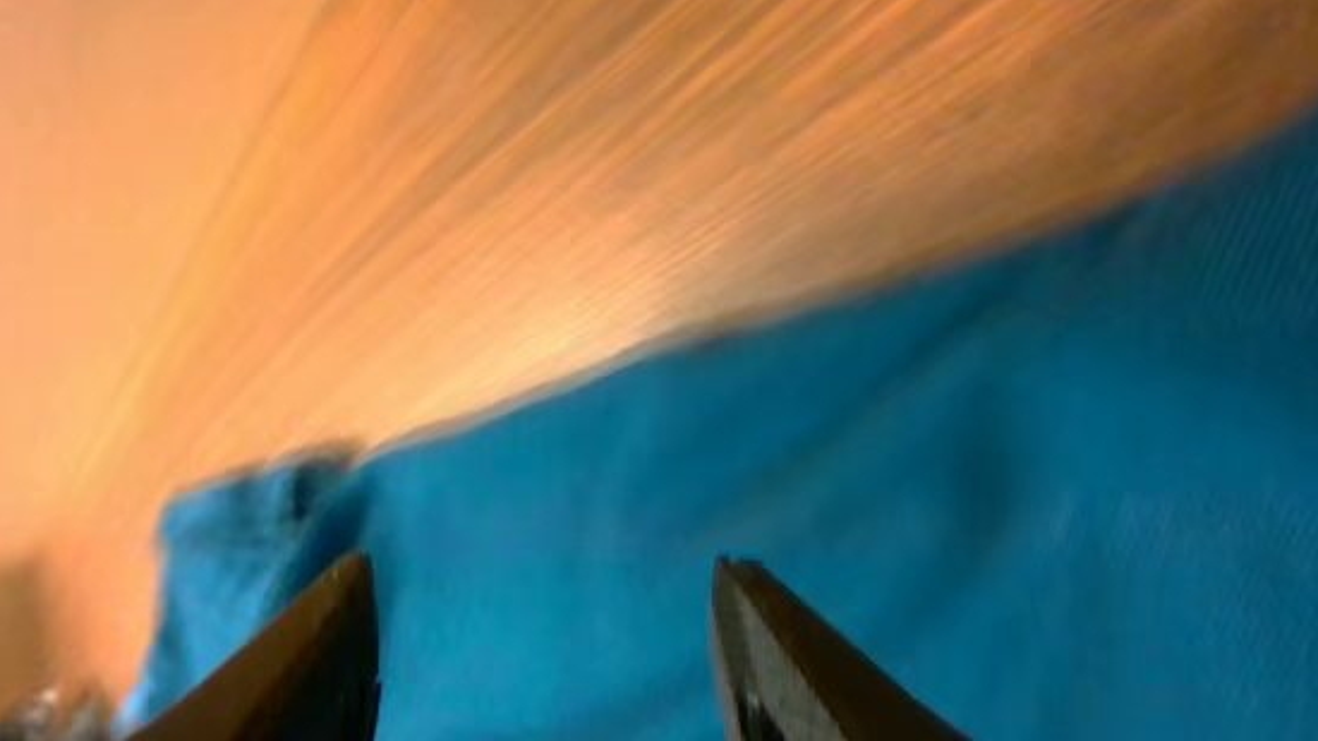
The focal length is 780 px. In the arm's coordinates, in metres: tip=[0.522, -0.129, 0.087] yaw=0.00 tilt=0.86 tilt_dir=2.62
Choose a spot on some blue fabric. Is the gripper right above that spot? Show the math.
Blue fabric: at (1010, 452)
Where the gripper would land: (874, 467)
Offset right in the picture: about 0.025 m
Offset up in the picture: about 0.007 m
Picture right, in the arm's axes = (cos(yaw), sin(yaw)) = (cos(0.00), sin(0.00)) = (1.000, 0.000)
Picture up, in the arm's axes = (-sin(yaw), cos(yaw)) = (0.000, 1.000)
Move = offset right * picture right + offset up * picture up = 0.025 * (1.000, 0.000) + 0.007 * (0.000, 1.000) = (0.025, 0.007) m
Target = tip + move = (0.522, -0.129) + (0.025, 0.007) = (0.547, -0.122) m
Distance to move = sqrt(0.025^2 + 0.007^2) = 0.026 m
Lined up (within 0.02 m)? 0.026 >= 0.02, so no
